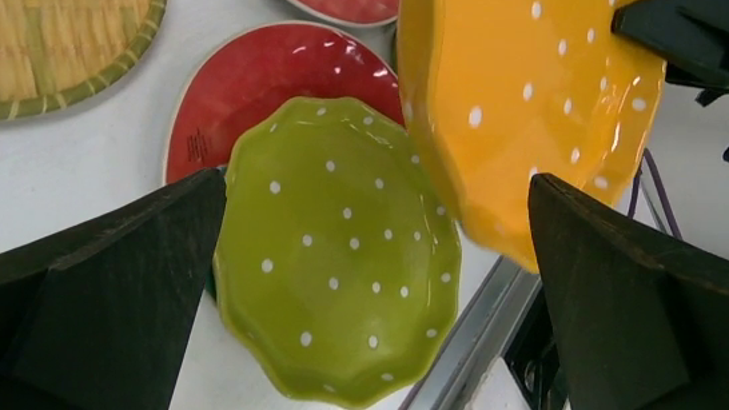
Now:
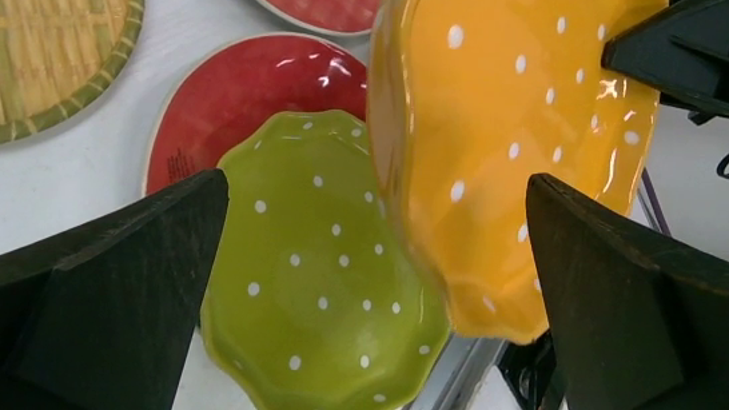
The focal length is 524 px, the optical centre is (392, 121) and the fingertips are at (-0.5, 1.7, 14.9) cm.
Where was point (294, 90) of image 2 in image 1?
[308, 76]
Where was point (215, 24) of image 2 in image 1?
[235, 12]
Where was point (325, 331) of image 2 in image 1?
[335, 311]
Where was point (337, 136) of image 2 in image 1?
[349, 123]
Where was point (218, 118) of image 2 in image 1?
[236, 100]
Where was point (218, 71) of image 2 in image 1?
[236, 56]
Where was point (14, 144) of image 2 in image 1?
[44, 117]
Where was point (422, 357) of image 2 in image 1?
[429, 340]
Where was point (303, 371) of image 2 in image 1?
[314, 348]
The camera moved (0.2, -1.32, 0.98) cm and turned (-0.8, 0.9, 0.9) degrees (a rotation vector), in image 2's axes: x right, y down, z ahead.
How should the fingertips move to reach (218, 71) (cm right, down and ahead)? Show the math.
Match in image 1: (236, 56)
Lens distortion: small
Corrected for the turn = (236, 56) rotated by (0.8, -0.9, -0.9) degrees = (226, 51)
Disparity in y = 51 - 71 = -20 px
Pixels from centre = 51 - 121 = -70 px
Depth = (focal length × move down - pixels from centre × move ahead) / disparity = (524 × (-1.32) - (-70) × 0.98) / (-20) = (-691.68 - (-68.6)) / (-20) = -623.08 / (-20) = 31.2 cm
Right of the camera = (x - centre x) × depth / focal length = (218 - 392) × 31.2 / 524 = -10.4 cm
Down from the camera = (y - centre y) × depth / focal length = (71 - 121) × 31.2 / 524 = -3.0 cm
From the fingertips = (right, down, depth) - fingertips = (-10.4, -3.0, 31.2) - (-0.5, 1.7, 14.9) = (-9.9, -4.7, 16.3) cm
Between the fingers? no
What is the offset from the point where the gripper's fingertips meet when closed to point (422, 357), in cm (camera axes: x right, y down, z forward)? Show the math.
Match in image 1: (429, 340)
Lens distortion: small
Corrected for the turn = (429, 340) rotated by (0.8, -0.9, -0.9) degrees = (424, 331)
Disparity in y = 331 - 357 = -26 px
Pixels from centre = 331 - 121 = 210 px
Depth = (focal length × move down - pixels from centre × move ahead) / disparity = (524 × (-1.32) - 210 × 0.98) / (-26) = (-691.68 - 205.8) / (-26) = -897.48 / (-26) = 34.5 cm
Right of the camera = (x - centre x) × depth / focal length = (422 - 392) × 34.5 / 524 = 2.0 cm
Down from the camera = (y - centre y) × depth / focal length = (357 - 121) × 34.5 / 524 = 15.5 cm
From the fingertips = (right, down, depth) - fingertips = (2.0, 15.5, 34.5) - (-0.5, 1.7, 14.9) = (2.5, 13.8, 19.6) cm
Between the fingers? no
